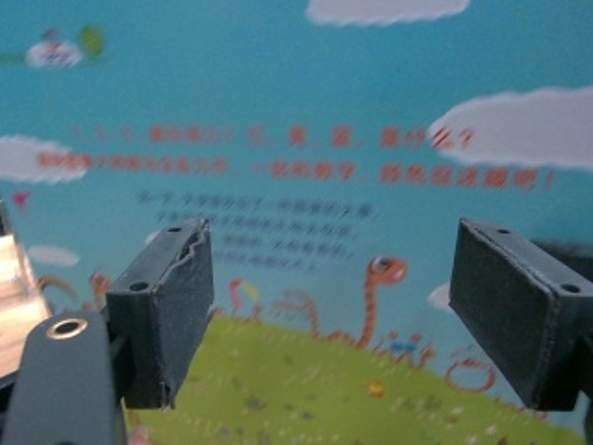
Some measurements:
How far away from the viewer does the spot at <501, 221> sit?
14.2 cm
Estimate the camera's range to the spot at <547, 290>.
6.6 cm
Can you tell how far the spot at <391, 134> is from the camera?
14.0 cm
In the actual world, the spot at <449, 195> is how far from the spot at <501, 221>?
2.0 cm
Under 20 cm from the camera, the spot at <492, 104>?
yes
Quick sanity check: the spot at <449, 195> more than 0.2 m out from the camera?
no
